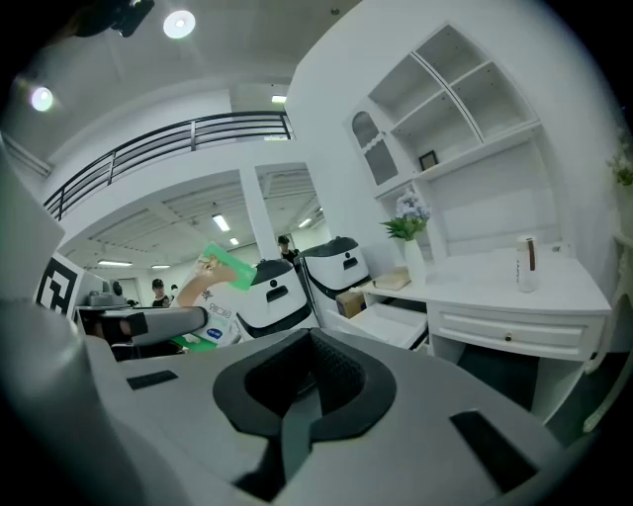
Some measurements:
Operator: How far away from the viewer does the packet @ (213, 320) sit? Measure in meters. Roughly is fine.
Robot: About 0.14 meters from the camera.
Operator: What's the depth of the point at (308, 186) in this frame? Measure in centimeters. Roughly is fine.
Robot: Approximately 345 centimeters.
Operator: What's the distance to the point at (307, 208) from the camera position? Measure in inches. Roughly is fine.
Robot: Its depth is about 178 inches.
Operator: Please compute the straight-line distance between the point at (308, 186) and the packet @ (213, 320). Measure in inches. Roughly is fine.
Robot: approx 147 inches
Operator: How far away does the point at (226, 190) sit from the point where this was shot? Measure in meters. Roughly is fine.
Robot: 2.34 meters.
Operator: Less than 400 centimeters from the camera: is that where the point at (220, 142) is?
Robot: yep
